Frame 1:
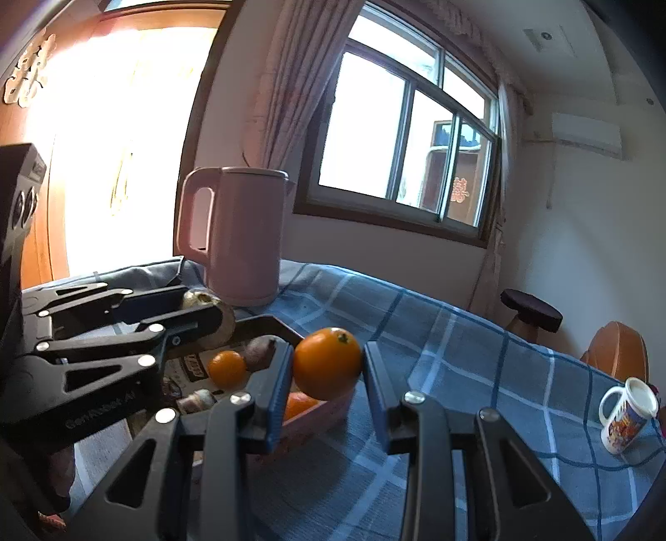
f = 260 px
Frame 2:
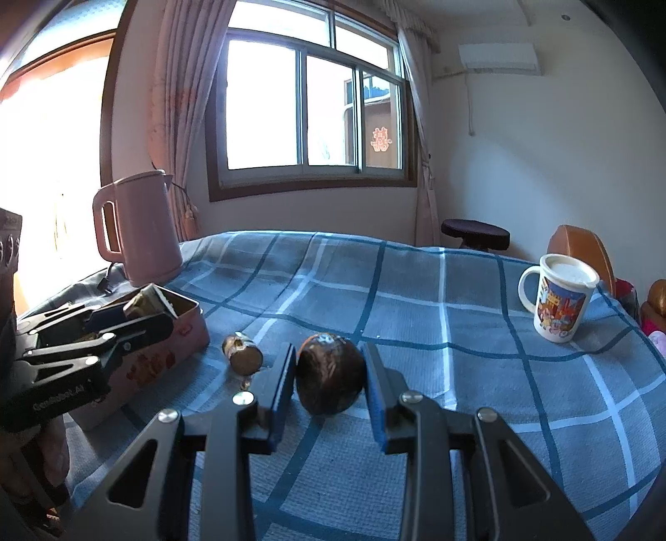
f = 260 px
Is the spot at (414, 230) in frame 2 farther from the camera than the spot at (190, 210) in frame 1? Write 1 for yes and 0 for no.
1

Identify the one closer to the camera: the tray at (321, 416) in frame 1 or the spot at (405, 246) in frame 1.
tray at (321, 416) in frame 1

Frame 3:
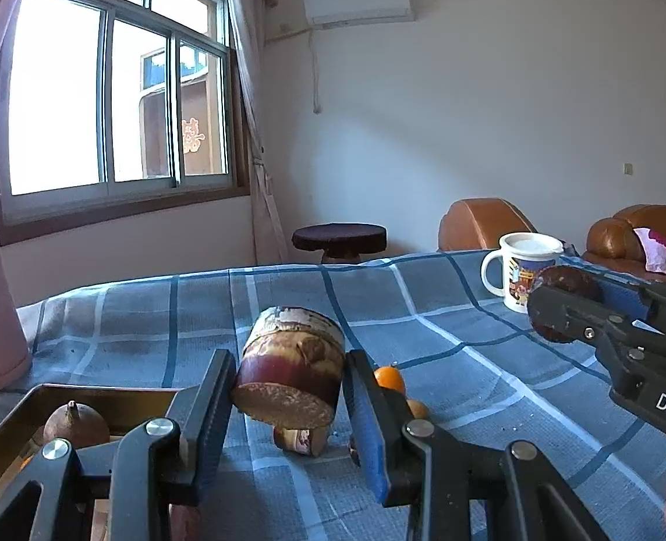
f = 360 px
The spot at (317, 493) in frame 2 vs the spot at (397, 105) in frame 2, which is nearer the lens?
spot at (317, 493) in frame 2

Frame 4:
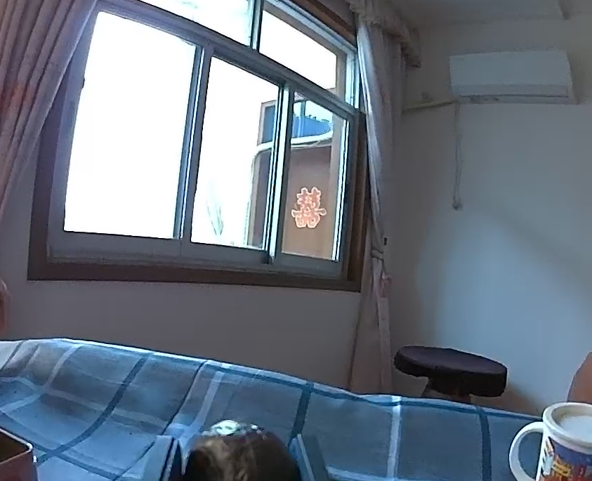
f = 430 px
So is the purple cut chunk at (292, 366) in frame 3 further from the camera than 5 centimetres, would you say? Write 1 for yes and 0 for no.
1

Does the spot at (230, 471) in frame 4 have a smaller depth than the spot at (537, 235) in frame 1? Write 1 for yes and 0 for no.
1

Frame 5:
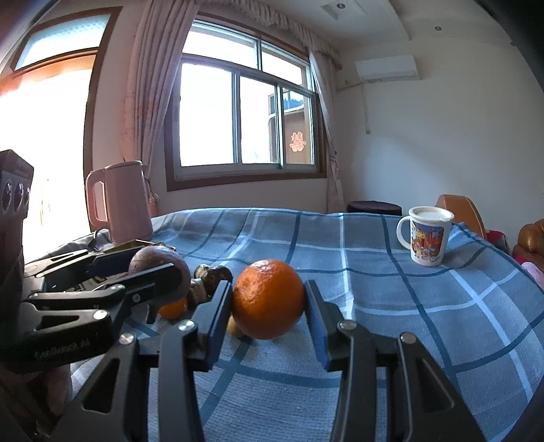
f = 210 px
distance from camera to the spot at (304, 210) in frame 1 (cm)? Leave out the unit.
117.9

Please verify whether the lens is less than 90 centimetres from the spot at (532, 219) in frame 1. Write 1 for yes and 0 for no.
0

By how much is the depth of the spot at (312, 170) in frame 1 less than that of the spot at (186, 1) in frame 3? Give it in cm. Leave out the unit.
59.3

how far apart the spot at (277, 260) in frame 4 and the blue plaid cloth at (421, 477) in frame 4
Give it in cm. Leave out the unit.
175.5

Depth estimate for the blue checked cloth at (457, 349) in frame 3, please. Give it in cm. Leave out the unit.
36.4

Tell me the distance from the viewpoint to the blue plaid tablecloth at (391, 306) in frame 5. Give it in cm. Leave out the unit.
21.6

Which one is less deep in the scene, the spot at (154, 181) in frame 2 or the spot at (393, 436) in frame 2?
spot at (393, 436) in frame 2

